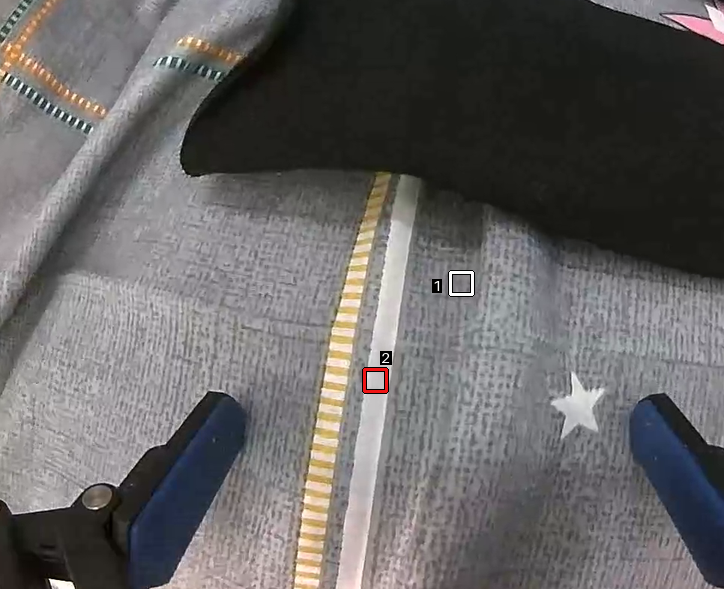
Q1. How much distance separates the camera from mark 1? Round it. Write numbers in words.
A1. five inches

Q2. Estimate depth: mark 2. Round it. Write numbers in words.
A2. four inches

